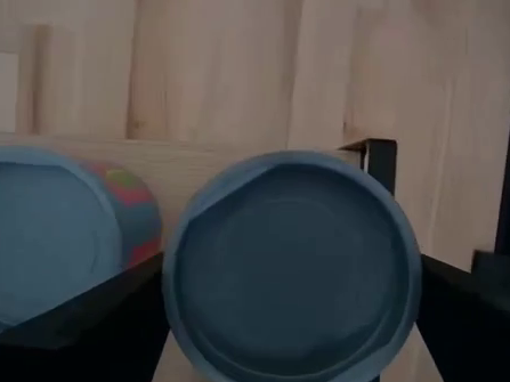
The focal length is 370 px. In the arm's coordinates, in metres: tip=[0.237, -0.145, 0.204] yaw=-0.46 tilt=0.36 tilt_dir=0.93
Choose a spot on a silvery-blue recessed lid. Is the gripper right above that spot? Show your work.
Silvery-blue recessed lid: pixel (292, 267)
Where the gripper would land: (297, 272)
Error right in the picture ≈ -0.002 m
Error up in the picture ≈ 0.002 m
Picture right, in the arm's axes = (cos(yaw), sin(yaw)) = (cos(-0.46), sin(-0.46)) = (0.896, -0.444)
Picture up, in the arm's axes = (-sin(yaw), cos(yaw)) = (0.444, 0.896)
Move = error right × picture right + error up × picture up = -0.002 × (0.896, -0.444) + 0.002 × (0.444, 0.896) = (-0.001, 0.003) m
New position = tip + move = (0.237, -0.145) + (-0.001, 0.003) = (0.236, -0.142) m
Length of the move = √((-0.001)² + 0.003²) = 0.003 m
Lined up (within 0.02 m)? 0.003 < 0.02, so yes
